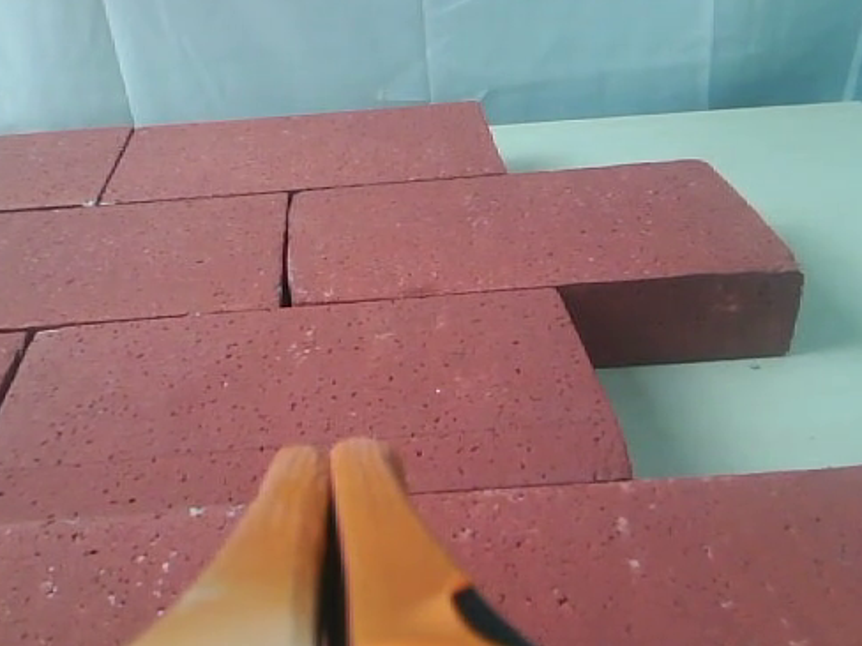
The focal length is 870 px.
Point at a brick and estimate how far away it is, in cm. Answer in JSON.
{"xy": [668, 269], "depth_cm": 40.2}
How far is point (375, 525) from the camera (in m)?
0.093
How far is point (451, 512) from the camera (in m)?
0.290
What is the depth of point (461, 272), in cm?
41.5
